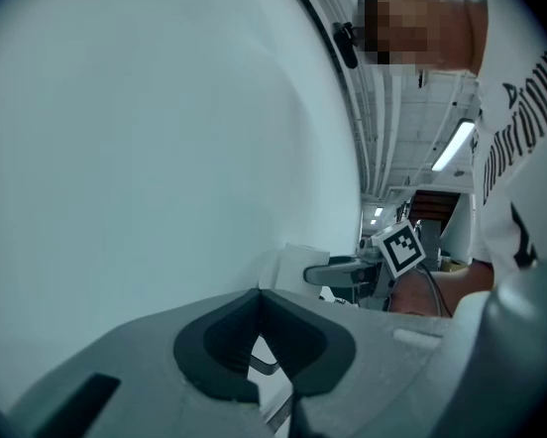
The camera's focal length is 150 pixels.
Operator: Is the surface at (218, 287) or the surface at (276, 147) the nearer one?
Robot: The surface at (218, 287)
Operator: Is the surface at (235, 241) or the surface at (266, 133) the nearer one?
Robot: The surface at (235, 241)
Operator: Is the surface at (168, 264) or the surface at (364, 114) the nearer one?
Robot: The surface at (168, 264)
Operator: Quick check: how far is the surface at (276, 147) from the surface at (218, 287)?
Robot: 10.3 inches
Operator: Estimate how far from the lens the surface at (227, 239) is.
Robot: 7.5 inches
